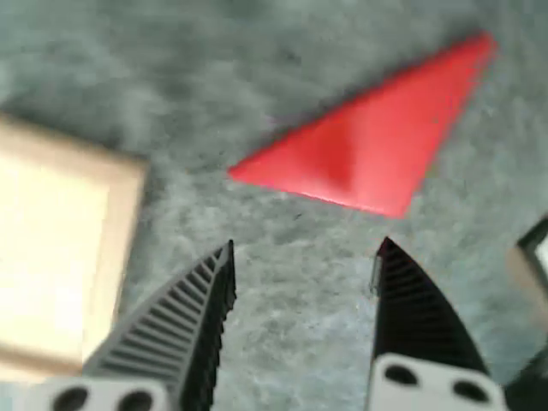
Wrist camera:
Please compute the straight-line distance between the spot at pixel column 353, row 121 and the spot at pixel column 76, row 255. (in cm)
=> Approximately 12.4 cm.
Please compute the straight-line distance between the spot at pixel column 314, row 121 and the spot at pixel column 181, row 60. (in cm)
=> Approximately 5.0 cm.
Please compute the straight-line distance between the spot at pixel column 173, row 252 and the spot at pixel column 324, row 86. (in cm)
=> Approximately 9.1 cm.
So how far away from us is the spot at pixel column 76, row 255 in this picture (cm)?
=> Approximately 16.2 cm.
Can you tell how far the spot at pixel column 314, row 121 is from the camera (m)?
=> Approximately 0.139 m.
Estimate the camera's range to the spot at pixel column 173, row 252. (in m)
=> Approximately 0.165 m.
